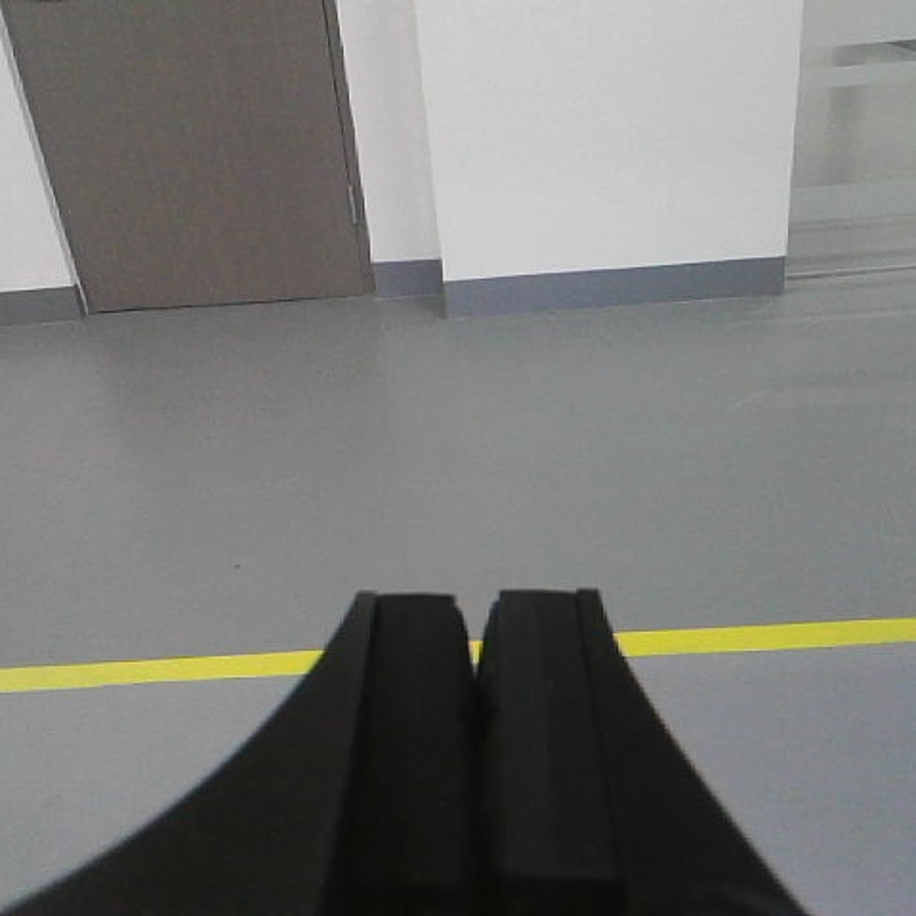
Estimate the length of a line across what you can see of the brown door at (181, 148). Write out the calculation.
True size ≈ 89.9 cm
Edges: (43, 157), (354, 137)
Apparent size = √((354 - 43)² + (157 - 137)²) = 312 px
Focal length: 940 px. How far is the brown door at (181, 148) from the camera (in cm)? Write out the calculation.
Depth = focal length × true size / apparent size = 940 × 89.9 / 312 = 270.9 cm
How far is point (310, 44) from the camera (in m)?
2.584
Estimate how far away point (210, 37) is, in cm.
258.3
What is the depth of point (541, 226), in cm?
255.0
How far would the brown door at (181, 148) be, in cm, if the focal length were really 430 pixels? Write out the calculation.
Depth = focal length × true size / apparent size = 430 × 89.9 / 312 = 123.9 cm
